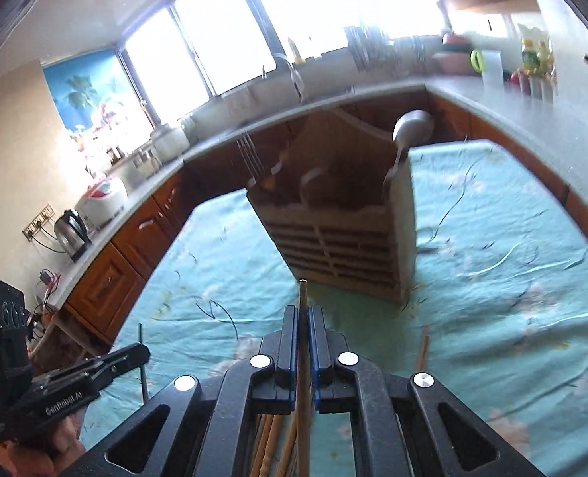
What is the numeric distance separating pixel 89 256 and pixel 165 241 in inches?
18.03

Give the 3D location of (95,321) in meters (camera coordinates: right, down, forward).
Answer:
(-0.844, 0.336, 0.743)

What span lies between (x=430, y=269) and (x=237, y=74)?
2.03 metres

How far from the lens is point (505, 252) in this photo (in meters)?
0.21

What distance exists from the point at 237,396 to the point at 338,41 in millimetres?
1877

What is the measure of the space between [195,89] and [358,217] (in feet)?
7.19

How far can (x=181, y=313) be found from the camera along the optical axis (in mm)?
346

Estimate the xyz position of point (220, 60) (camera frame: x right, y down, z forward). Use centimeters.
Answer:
(-60.1, -145.2, 154.7)

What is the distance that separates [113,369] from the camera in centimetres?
13.0

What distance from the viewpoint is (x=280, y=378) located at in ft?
0.24

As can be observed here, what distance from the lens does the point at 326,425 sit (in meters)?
0.16

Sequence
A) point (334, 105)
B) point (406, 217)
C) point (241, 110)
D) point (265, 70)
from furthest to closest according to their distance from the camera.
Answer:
point (241, 110)
point (265, 70)
point (334, 105)
point (406, 217)

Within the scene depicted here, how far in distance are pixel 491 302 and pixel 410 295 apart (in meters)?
0.09

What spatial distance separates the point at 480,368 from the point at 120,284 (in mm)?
1223

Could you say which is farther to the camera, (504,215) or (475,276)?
(504,215)

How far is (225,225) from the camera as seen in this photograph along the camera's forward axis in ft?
1.68

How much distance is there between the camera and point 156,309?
37.8cm

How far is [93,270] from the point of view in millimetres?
784

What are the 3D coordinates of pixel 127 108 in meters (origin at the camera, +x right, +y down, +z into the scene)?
(-1.503, -1.194, 1.604)

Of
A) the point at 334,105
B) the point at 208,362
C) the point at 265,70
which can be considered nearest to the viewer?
the point at 208,362

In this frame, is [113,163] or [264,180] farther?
[113,163]

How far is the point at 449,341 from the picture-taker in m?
0.18

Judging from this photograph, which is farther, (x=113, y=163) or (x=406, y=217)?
(x=113, y=163)
